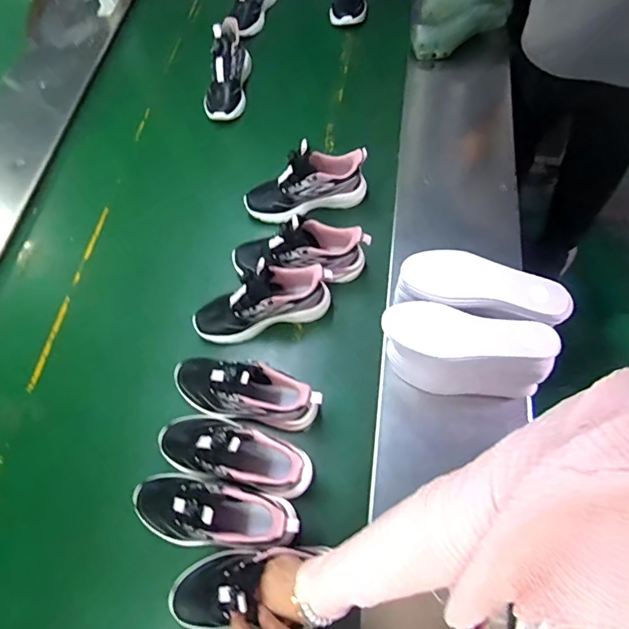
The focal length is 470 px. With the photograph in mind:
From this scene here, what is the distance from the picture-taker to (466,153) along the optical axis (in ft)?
3.992

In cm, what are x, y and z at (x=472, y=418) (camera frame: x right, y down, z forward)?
(24.8, 16.3, 74.1)

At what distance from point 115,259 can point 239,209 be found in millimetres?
273

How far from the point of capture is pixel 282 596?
0.570 meters

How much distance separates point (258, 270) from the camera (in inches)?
29.73

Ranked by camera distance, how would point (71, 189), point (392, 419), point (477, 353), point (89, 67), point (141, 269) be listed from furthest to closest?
1. point (89, 67)
2. point (71, 189)
3. point (141, 269)
4. point (392, 419)
5. point (477, 353)

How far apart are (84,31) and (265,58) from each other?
0.524 m

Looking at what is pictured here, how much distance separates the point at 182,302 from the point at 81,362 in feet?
0.718

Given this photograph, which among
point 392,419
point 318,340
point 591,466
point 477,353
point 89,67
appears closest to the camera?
point 591,466

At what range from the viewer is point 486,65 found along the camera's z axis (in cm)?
108.2

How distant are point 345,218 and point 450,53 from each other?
0.472m

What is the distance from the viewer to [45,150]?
1.118 m

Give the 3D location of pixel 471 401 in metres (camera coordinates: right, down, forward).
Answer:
(0.250, 0.138, 0.751)

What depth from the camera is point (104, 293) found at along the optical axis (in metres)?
0.945

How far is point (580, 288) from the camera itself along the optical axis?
1472 mm

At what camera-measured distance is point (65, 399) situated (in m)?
0.869

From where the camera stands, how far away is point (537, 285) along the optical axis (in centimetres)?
65.4

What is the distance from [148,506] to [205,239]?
0.513 m

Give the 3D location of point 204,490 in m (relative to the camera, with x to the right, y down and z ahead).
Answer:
(-0.154, 0.247, 0.661)

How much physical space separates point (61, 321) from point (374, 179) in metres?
0.677

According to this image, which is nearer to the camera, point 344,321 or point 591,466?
point 591,466

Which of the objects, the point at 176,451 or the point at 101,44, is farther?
the point at 101,44

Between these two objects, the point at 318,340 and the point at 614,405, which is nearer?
the point at 614,405
